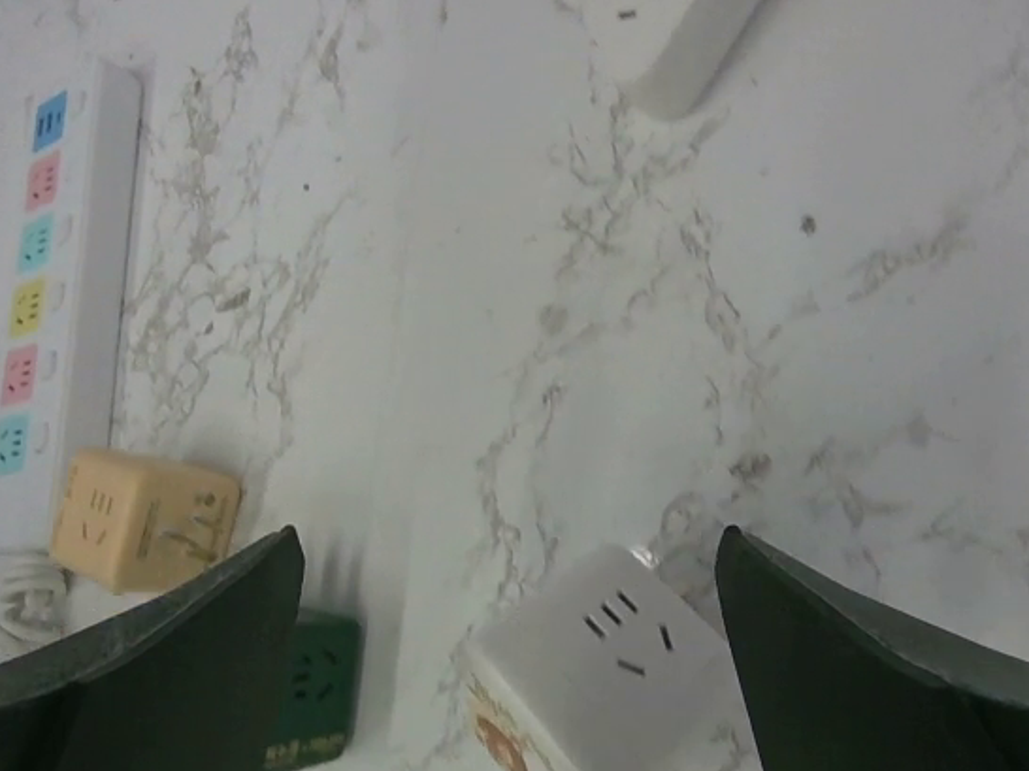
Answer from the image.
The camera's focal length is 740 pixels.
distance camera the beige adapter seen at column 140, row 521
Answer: 31.5 centimetres
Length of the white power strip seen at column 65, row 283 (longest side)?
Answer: 28.4 centimetres
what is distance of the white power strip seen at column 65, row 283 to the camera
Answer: 42.0 centimetres
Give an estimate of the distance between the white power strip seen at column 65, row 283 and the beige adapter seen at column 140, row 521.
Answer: 19.1 centimetres
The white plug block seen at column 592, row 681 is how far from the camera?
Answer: 19.0 centimetres
